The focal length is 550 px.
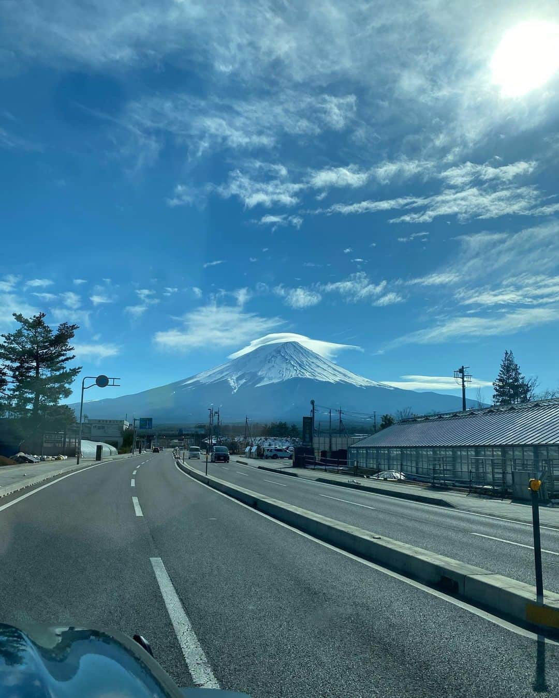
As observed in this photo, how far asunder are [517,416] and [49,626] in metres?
34.0

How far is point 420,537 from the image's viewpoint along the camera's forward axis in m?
11.2

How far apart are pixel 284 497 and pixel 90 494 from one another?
6.57 m

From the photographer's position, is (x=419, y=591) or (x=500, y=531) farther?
(x=500, y=531)

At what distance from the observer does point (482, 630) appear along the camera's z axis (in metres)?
5.14

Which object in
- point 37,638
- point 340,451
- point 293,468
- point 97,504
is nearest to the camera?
point 37,638

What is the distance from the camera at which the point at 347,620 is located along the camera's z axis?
5336 mm

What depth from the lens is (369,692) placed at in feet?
12.2

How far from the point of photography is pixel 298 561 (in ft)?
26.8

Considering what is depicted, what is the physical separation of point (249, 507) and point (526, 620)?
34.6ft

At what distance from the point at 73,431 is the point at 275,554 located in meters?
67.0

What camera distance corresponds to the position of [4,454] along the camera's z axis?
50.9 meters

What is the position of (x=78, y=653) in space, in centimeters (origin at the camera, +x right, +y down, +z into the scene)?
(-95, 144, 259)

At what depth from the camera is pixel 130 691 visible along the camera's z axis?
89.4 inches

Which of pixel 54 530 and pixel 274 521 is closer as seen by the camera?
pixel 54 530

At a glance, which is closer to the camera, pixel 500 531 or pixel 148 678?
pixel 148 678

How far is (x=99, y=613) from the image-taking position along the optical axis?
537 cm

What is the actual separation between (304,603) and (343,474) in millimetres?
36952

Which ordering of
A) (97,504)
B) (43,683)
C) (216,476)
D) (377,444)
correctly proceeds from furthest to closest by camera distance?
(377,444) → (216,476) → (97,504) → (43,683)

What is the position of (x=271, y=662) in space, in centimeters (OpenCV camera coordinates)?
(-6, 241, 422)

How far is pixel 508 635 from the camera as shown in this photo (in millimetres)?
4996

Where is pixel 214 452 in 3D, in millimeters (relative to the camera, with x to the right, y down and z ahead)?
(-7290, 11496, 61062)

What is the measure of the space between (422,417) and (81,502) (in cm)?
3712
